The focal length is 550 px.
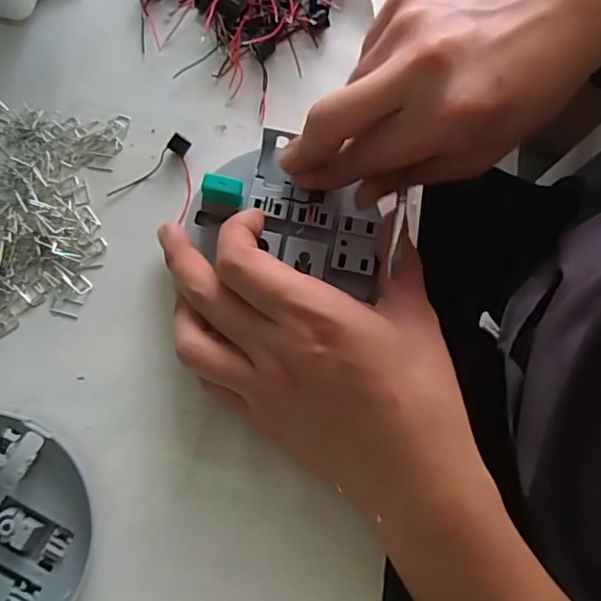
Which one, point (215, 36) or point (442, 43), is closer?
point (442, 43)

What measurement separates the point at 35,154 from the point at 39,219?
0.042 meters

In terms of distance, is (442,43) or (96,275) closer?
(442,43)

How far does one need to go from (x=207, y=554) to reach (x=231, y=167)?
0.194m

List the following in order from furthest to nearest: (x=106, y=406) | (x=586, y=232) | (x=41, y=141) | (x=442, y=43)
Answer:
(x=586, y=232) > (x=41, y=141) > (x=106, y=406) > (x=442, y=43)

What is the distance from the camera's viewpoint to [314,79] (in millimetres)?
321

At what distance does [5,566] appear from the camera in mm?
237

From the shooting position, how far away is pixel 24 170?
289 mm

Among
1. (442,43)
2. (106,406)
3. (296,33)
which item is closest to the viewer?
(442,43)

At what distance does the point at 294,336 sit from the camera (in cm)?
22.9

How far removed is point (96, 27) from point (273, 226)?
0.174 metres

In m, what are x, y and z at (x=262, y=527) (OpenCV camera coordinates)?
(-0.019, 0.106, 0.266)

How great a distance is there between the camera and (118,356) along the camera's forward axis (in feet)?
0.898

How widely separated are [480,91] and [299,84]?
0.423ft

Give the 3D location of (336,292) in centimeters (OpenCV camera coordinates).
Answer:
(1.5, -0.4, 23.5)

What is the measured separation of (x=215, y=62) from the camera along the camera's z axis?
31.3 cm

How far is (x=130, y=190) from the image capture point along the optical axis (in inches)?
11.63

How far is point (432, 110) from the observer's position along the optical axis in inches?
8.67

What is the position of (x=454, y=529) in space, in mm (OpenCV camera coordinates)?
(59, 89, 228)

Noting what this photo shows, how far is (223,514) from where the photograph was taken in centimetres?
26.6

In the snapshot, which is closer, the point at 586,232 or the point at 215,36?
the point at 215,36

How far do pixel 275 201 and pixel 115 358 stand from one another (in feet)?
0.376

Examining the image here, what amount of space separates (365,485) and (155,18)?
287 mm
